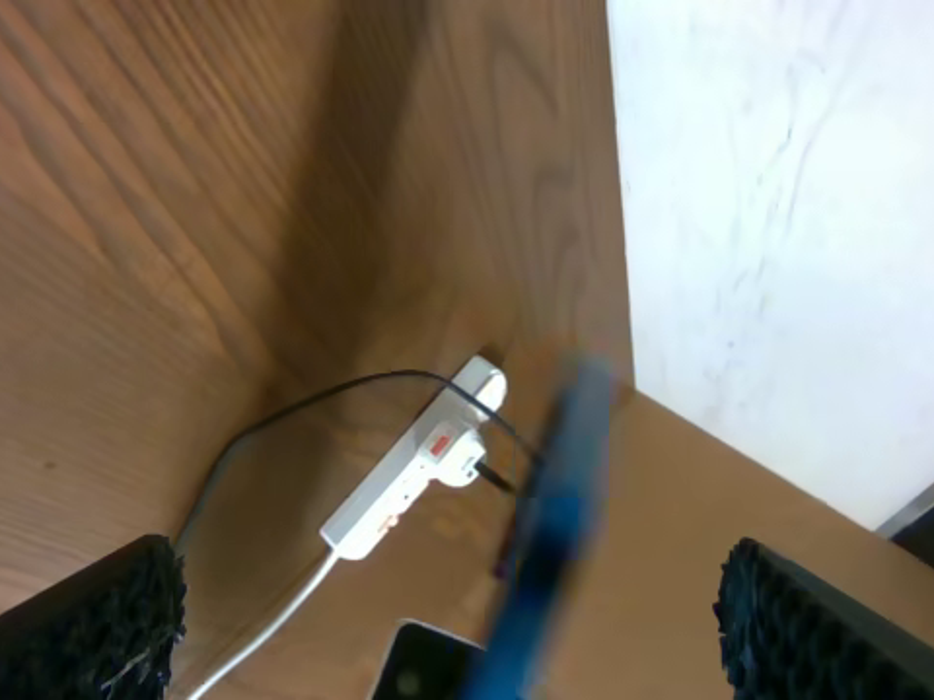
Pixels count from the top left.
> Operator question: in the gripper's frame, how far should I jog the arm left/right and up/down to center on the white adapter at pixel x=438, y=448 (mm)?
The in-plane displacement from the gripper axis to the white adapter at pixel x=438, y=448 amounts to 16 millimeters to the left and 228 millimeters down.
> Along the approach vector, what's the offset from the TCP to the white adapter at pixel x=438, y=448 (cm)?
36.1 centimeters forward.
